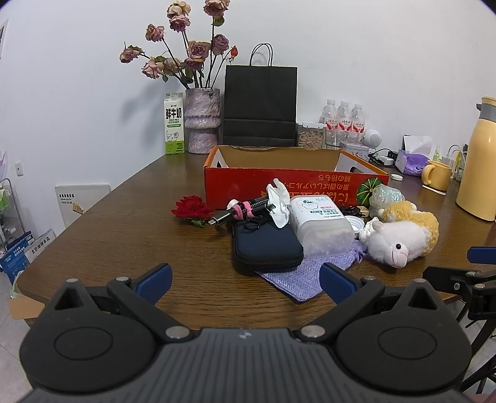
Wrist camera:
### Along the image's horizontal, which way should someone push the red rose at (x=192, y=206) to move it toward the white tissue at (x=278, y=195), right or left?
right

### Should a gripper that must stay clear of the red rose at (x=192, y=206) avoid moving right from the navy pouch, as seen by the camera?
no

